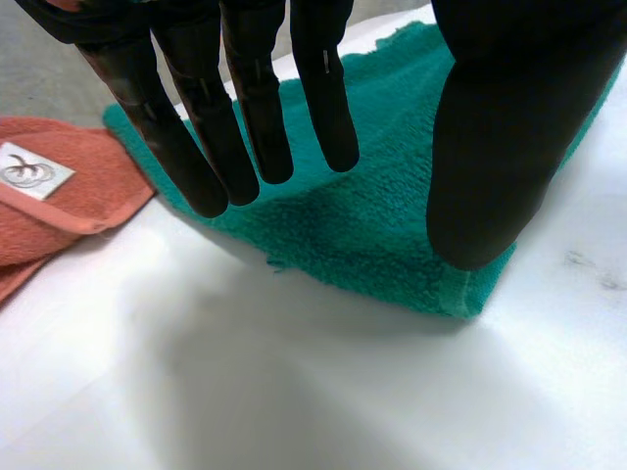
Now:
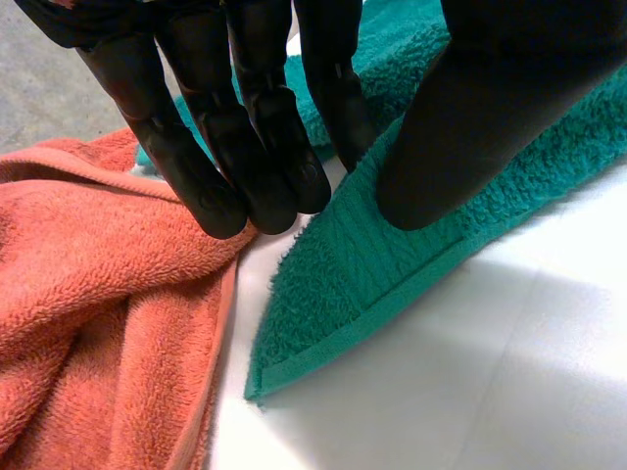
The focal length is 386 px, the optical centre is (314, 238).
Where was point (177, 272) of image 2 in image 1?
out of view
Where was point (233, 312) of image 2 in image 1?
[9, 302]
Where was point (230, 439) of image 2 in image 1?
out of view
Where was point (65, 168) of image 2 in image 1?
out of view
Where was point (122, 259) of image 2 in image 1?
out of view
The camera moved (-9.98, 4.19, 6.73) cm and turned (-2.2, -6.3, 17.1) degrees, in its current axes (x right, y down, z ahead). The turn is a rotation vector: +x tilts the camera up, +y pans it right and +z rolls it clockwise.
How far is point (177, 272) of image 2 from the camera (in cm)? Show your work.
In image 1: out of view, so can't triangulate
Depth ~ 17.6 cm
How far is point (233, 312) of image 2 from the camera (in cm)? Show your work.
In image 1: (9, 302)
Lens distortion: small
Without the rotation = (9, 302) rotated by (2.2, 6.3, -17.1) degrees = (101, 357)
Shift in x = 101 - 233 = -132 px
Pixels from centre = 101 - 314 = -213 px
Depth = (focal length * move right - pixels from centre * move ahead) / shift = (386 * (-9.98) - (-213) * 6.73) / (-132) = (-3852.28 - (-1433.49)) / (-132) = -2418.79 / (-132) = 18.3 cm
